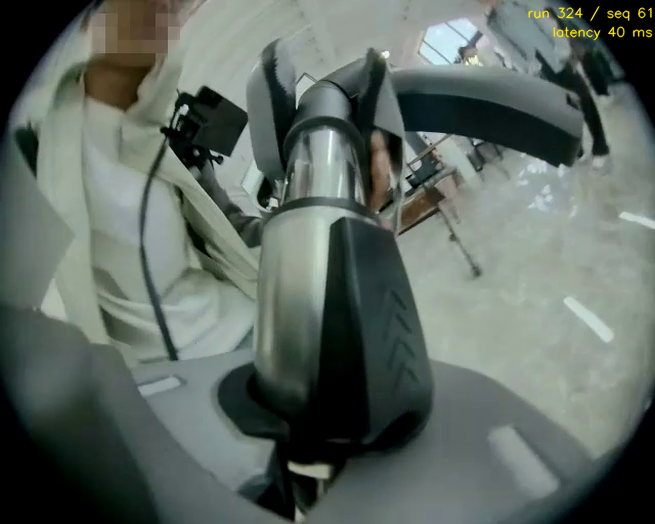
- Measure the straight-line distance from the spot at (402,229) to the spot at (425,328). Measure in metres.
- 1.70 meters
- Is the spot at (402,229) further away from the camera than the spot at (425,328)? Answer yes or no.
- Yes
